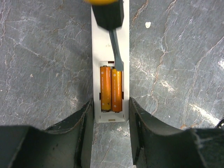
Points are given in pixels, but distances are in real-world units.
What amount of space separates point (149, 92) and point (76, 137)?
11.1cm

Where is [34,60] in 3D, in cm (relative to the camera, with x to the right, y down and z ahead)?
(-8.2, -2.4, 14.1)

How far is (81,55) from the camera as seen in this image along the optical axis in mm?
145

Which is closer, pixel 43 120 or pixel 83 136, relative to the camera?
pixel 83 136

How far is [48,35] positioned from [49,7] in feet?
0.091

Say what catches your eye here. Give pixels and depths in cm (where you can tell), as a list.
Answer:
- small screwdriver [115,49]
- remote control [99,46]: 12.6 cm

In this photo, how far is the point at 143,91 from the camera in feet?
0.518

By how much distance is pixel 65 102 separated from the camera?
0.149m

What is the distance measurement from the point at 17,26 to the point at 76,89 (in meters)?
0.086

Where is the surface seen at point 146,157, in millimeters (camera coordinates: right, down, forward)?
(16, 36, 67)

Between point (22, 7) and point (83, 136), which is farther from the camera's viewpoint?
point (22, 7)

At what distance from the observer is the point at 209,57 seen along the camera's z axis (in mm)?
163

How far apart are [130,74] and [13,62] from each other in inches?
4.81

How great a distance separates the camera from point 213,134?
0.108 ft

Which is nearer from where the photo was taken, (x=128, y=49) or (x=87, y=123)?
(x=87, y=123)

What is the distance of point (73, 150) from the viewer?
0.206ft

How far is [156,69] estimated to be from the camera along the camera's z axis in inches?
6.17

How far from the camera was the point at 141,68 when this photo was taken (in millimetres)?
155
